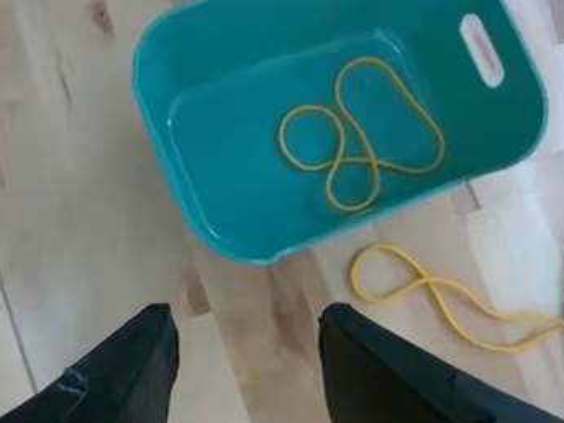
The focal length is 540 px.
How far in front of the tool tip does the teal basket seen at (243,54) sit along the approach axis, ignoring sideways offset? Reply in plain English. Close to 16.8 cm.
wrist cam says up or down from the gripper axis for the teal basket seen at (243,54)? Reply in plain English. Nudge it up.
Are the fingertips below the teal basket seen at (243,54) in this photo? Yes.
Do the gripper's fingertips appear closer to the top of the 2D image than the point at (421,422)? Yes.
